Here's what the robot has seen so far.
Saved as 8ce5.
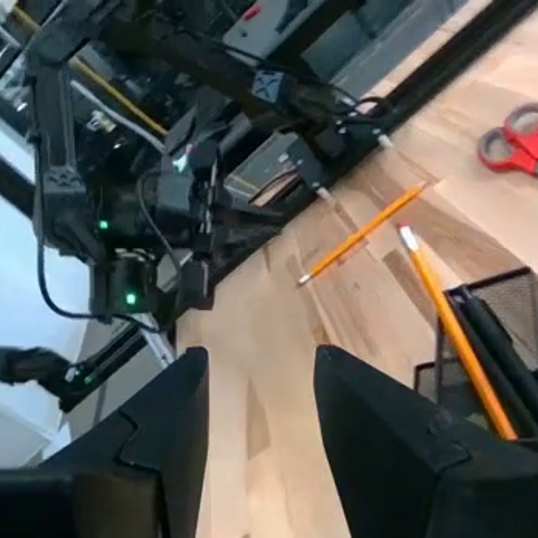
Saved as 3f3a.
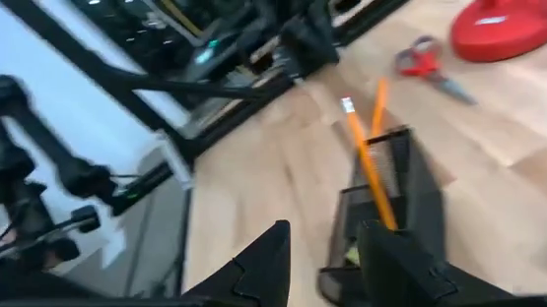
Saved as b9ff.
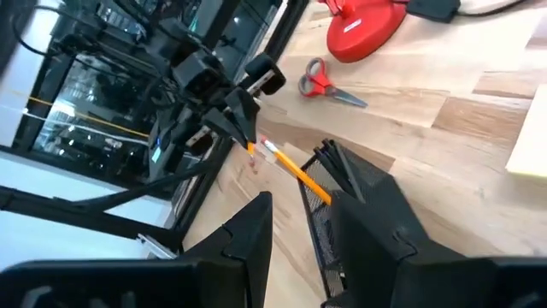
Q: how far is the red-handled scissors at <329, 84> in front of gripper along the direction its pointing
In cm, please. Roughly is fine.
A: 38
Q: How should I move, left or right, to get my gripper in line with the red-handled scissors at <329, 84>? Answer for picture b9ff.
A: right
